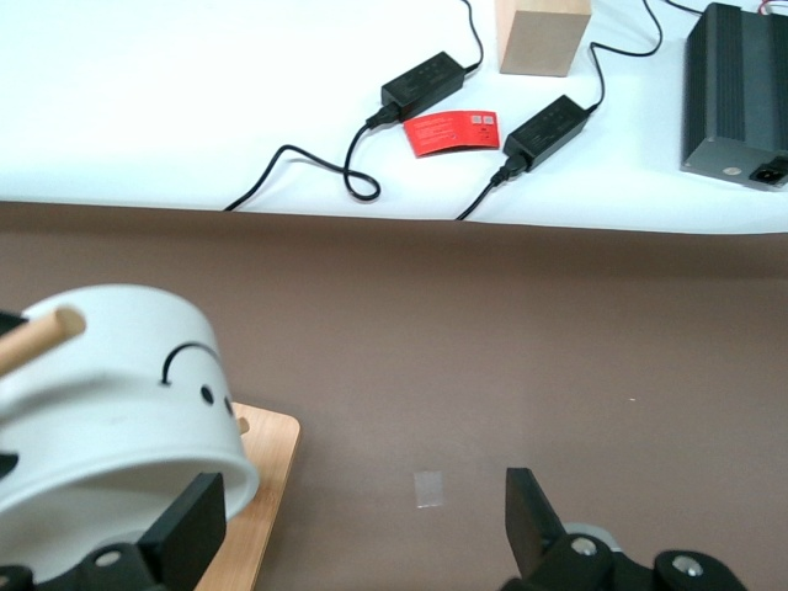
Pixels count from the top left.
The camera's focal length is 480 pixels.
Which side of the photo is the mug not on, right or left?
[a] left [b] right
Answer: b
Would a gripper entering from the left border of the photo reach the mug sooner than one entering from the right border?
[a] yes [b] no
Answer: a
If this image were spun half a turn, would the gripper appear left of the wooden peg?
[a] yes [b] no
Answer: a
